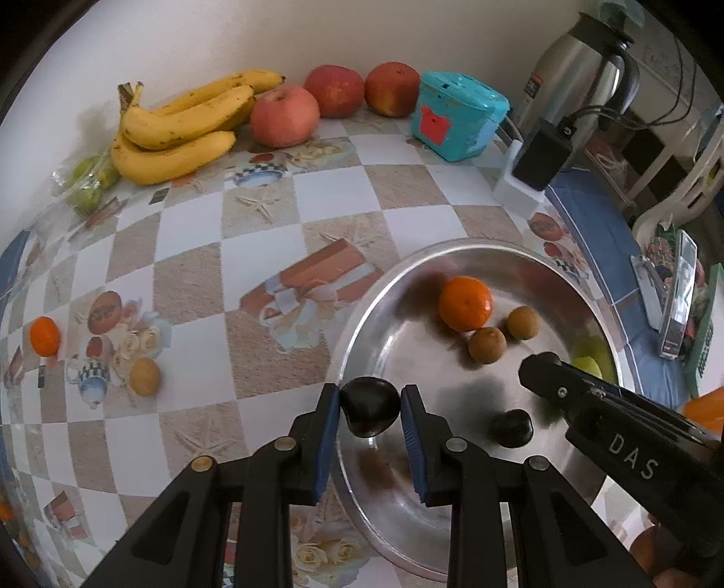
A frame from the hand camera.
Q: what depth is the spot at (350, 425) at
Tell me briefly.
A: About 0.124m from the camera.
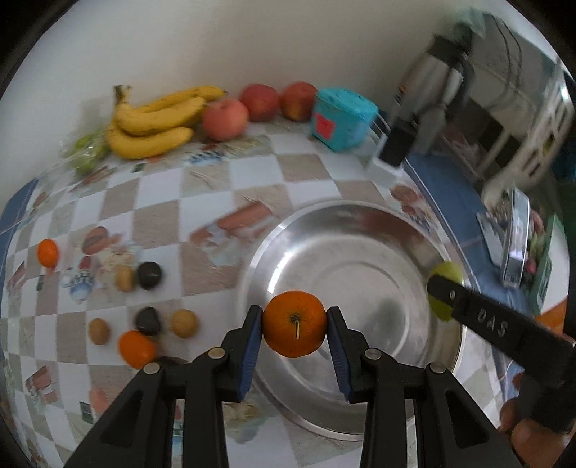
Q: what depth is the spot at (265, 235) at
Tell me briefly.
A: About 0.199m from the camera.
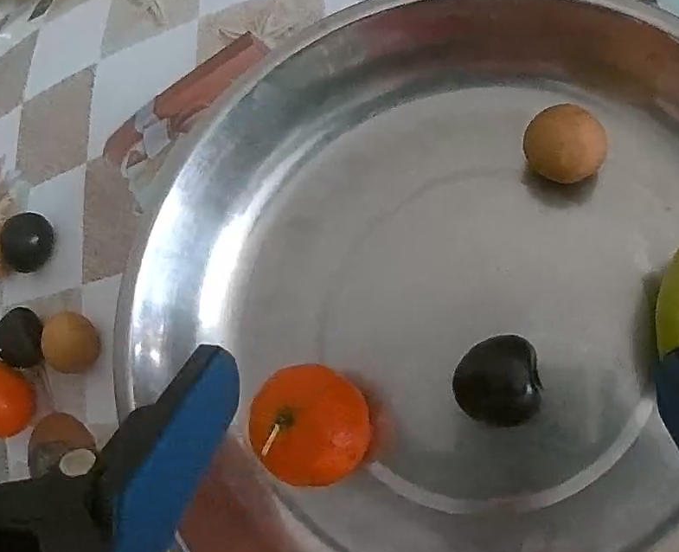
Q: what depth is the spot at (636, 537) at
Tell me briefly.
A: About 0.133m from the camera.
